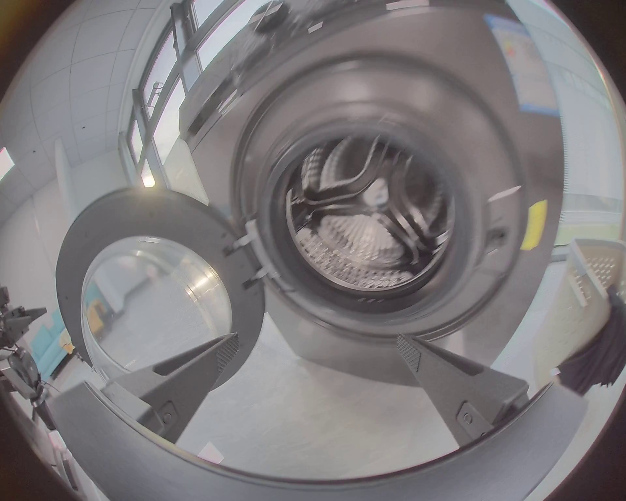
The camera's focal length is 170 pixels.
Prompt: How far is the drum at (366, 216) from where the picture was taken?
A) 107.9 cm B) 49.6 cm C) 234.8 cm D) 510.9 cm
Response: B)

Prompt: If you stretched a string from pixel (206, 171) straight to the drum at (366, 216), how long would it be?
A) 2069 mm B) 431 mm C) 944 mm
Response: B)

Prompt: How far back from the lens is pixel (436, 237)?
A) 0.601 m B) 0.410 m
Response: B)

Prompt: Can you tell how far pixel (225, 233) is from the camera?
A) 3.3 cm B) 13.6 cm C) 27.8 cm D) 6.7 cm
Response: C)

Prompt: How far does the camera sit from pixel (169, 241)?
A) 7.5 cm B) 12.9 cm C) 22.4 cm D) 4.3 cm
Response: C)

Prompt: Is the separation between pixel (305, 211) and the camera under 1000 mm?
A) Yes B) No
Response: A)

